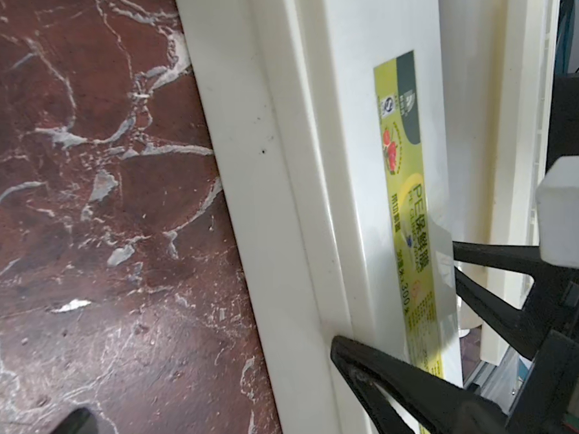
Measure how much further back the surface at (x=570, y=77) is relative to the surface at (x=47, y=11). Use centimeters. -> 33.3 cm.
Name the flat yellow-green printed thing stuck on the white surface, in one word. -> Label
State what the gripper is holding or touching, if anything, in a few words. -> Possibly touching a white plastic piece
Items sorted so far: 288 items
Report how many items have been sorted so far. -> So far, 288 items have been sorted.
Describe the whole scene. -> A glossy white object with a raised edge and a yellow-green printed label lies beside a dark red, marble-patterned surface with pale veins. Black gripper fingers reach in from the lower right, close to the white object. More white or cream pieces are visible in the background on the right.
distance from camera to the spot at pixel (x=464, y=13) (centimeters)? -> 32.6 cm.
